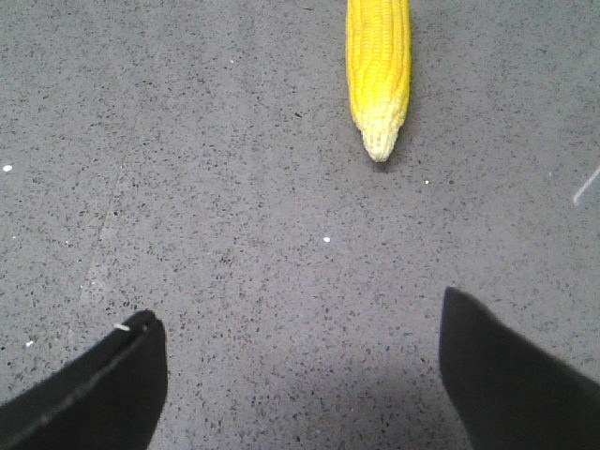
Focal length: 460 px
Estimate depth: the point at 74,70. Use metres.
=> about 0.38 metres
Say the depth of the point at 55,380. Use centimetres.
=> about 8 centimetres
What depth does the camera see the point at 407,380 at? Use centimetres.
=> about 26 centimetres
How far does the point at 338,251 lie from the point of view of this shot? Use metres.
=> about 0.30 metres
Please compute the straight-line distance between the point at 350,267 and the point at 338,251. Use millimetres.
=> about 13 millimetres
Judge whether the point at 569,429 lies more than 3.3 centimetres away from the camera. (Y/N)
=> Y
